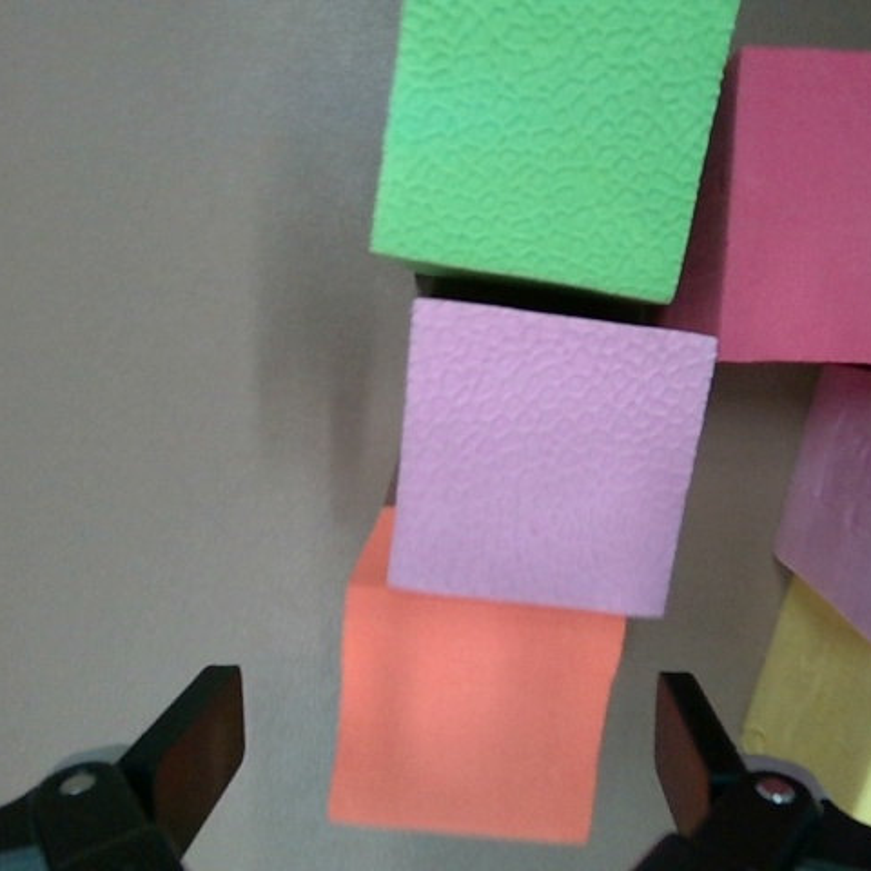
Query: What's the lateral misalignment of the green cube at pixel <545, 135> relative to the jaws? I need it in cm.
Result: 2.0 cm to the right
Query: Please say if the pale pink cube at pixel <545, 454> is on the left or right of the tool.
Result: right
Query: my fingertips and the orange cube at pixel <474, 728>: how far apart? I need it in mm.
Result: approximately 12 mm
